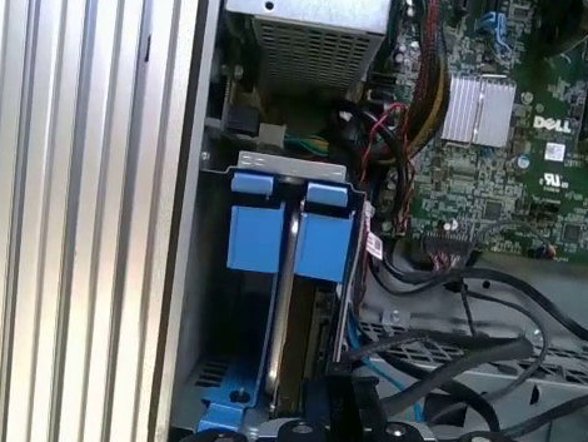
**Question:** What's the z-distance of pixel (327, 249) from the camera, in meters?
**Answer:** 0.205 meters

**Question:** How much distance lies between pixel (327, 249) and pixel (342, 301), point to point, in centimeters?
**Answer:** 2.6 centimeters

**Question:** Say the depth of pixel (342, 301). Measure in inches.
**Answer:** 8.5 inches

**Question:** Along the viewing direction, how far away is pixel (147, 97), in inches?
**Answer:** 13.8 inches

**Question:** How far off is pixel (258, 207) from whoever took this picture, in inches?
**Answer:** 8.2 inches

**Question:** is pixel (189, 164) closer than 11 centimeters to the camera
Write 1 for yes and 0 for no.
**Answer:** 0

